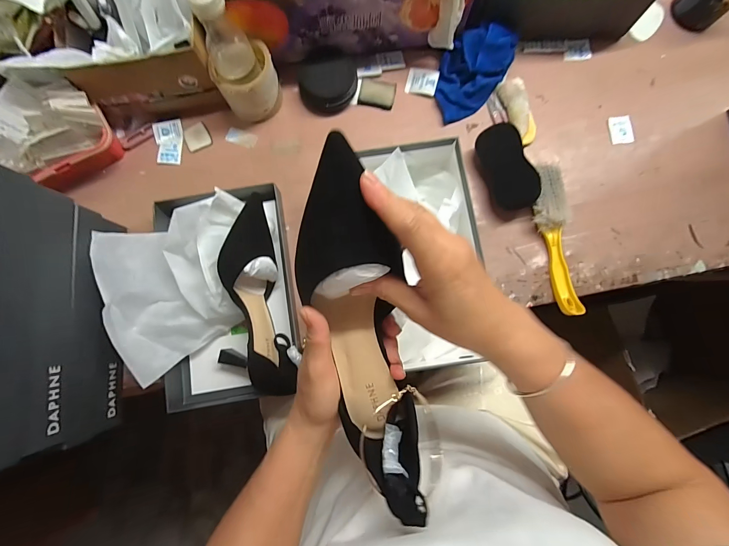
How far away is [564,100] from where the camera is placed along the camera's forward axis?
551 mm

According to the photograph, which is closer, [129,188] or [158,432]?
[129,188]

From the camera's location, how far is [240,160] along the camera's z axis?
1.778ft

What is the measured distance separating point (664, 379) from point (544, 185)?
1011 mm

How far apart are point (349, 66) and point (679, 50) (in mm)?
544

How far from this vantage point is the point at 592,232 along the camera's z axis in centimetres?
51.9

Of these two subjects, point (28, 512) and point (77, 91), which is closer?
point (77, 91)

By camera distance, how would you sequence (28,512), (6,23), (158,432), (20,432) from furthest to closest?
1. (158,432)
2. (28,512)
3. (6,23)
4. (20,432)

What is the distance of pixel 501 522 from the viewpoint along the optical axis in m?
0.23

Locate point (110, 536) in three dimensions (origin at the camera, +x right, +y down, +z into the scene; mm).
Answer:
(-756, 787, 992)

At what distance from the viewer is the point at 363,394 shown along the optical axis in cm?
28.8

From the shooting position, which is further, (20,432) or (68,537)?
(68,537)

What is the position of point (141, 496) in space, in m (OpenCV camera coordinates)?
(-0.699, 0.700, 1.042)

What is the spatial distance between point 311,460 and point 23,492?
1045 millimetres

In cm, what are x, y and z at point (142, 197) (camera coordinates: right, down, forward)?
(-35.9, -12.2, 53.8)

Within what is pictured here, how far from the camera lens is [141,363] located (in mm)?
430

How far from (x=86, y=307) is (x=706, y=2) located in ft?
3.35

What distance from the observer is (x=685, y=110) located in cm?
53.8

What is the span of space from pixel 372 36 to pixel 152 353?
0.57 m

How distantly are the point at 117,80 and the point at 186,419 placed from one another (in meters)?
1.03

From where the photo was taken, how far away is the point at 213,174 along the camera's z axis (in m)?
0.54

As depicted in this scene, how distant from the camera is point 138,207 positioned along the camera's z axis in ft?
1.77

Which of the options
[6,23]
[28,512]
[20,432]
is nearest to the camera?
[20,432]
